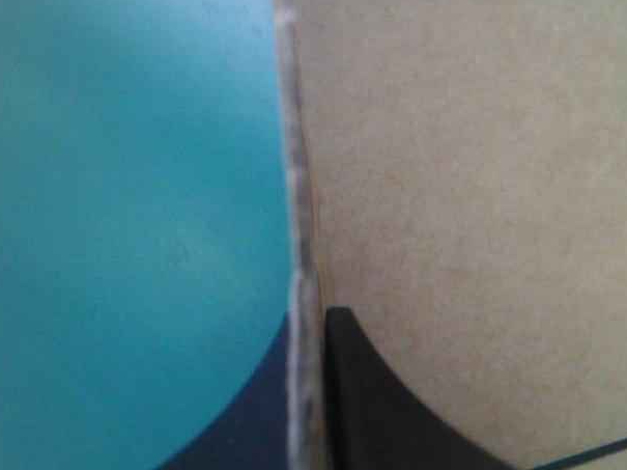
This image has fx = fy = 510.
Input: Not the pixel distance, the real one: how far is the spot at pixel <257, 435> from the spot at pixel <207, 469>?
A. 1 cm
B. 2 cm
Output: A
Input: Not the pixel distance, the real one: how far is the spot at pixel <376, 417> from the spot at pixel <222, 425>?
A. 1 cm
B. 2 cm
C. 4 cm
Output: B
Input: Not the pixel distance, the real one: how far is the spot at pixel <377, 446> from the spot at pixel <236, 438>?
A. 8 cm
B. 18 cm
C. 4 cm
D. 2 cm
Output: D
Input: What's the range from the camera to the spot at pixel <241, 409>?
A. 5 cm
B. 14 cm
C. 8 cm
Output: C
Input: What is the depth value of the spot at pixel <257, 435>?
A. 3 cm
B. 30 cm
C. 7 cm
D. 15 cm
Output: C
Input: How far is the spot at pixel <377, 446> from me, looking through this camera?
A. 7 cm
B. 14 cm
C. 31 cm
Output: A
